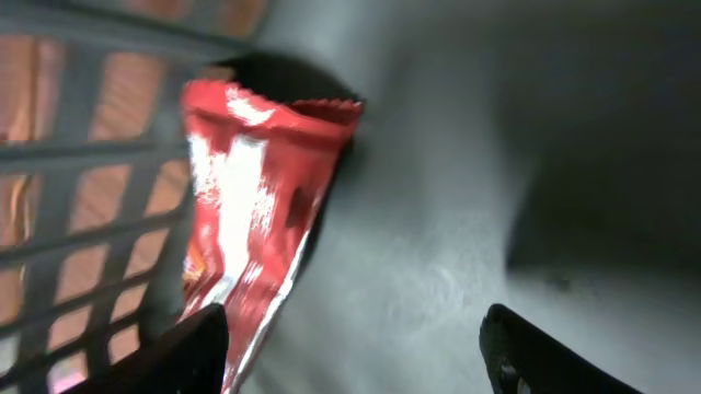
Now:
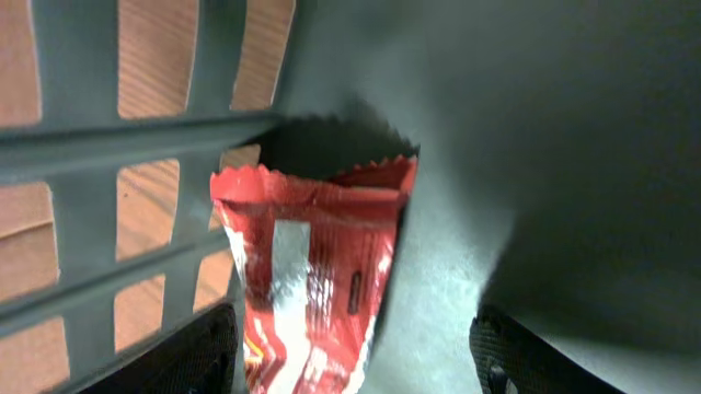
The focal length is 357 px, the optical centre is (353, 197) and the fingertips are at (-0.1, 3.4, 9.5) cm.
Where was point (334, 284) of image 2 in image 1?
[277, 198]
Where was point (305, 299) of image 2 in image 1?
[250, 206]
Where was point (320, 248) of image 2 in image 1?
[270, 164]
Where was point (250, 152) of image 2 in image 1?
[222, 73]
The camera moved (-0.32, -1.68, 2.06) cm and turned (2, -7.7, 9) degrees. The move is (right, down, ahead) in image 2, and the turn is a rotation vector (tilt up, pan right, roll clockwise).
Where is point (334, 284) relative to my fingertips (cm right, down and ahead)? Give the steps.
In image 1: (277, 198)
Lens distortion: small
With the camera's turn undone = (277, 198) rotated by (-2, 7.7, -9) degrees = (328, 218)
Disparity in y = 218 − 284 = -66 px
Pixels from centre = 218 − 197 = 21 px
Depth = (focal length × move down − pixels from centre × move ahead) ÷ disparity = (357 × (-1.68) − 21 × 2.06) ÷ (-66) = (-599.76 − 43.26) ÷ (-66) = -643.02 ÷ (-66) = 9.7 cm
Right of the camera = (x − centre x) × depth ÷ focal length = (334 − 353) × 9.7 ÷ 357 = -0.5 cm
Down from the camera = (y − centre y) × depth ÷ focal length = (284 − 197) × 9.7 ÷ 357 = 2.4 cm
Offset = (right, down, depth) − fingertips = (-0.5, 2.4, 9.7) − (-0.1, 3.4, 9.5) = (-0.4, -1.0, 0.2) cm
Between the fingers? maybe
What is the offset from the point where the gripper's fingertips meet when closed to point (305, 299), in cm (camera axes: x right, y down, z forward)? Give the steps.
In image 1: (250, 206)
Lens distortion: small
With the camera's turn undone = (250, 206) rotated by (-2, 7.7, -9) degrees = (304, 230)
Disparity in y = 230 − 299 = -69 px
Pixels from centre = 230 − 197 = 33 px
Depth = (focal length × move down − pixels from centre × move ahead) ÷ disparity = (357 × (-1.68) − 33 × 2.06) ÷ (-69) = (-599.76 − 67.98) ÷ (-69) = -667.74 ÷ (-69) = 9.7 cm
Right of the camera = (x − centre x) × depth ÷ focal length = (305 − 353) × 9.7 ÷ 357 = -1.3 cm
Down from the camera = (y − centre y) × depth ÷ focal length = (299 − 197) × 9.7 ÷ 357 = 2.8 cm
Offset = (right, down, depth) − fingertips = (-1.3, 2.8, 9.7) − (-0.1, 3.4, 9.5) = (-1.2, -0.6, 0.2) cm
Between the fingers? yes
